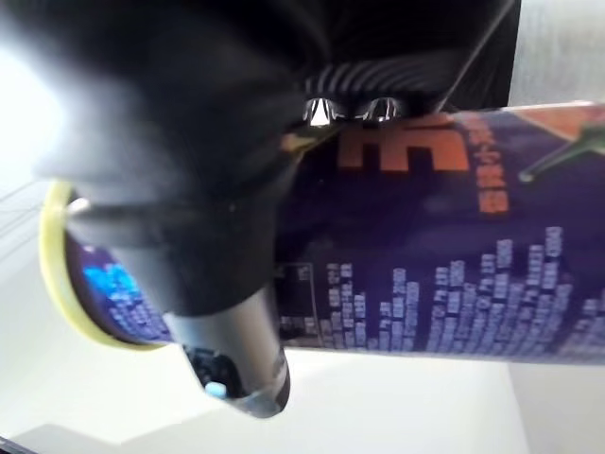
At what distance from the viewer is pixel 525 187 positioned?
68mm

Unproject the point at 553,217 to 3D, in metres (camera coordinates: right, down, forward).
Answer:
(0.060, -0.005, 0.065)

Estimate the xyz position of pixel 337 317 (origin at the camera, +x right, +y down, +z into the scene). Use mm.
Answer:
(12, 22, 79)

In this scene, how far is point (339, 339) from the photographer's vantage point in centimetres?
8.3

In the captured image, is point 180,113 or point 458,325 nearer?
point 180,113

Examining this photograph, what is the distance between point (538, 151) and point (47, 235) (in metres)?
0.134

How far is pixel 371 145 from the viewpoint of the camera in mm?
79

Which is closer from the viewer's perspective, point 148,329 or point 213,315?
point 213,315

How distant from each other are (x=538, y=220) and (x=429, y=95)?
0.145 feet

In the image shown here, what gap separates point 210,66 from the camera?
0.141ft

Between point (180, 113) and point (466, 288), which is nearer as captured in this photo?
point (180, 113)

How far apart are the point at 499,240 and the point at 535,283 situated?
0.014 m

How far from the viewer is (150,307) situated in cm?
9.0

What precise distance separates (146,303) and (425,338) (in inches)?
3.28

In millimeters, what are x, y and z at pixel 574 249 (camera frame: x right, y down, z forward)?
(64, 3, 65)

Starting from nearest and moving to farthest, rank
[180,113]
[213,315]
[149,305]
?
1. [180,113]
2. [213,315]
3. [149,305]

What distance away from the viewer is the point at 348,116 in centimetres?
9.4

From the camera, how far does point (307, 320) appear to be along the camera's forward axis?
0.081m

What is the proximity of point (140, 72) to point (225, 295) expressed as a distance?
44 millimetres

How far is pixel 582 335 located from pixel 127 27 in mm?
114

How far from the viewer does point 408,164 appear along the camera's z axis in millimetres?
75

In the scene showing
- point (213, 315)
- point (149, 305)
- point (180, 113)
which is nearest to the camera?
point (180, 113)

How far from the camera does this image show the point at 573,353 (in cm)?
7.6
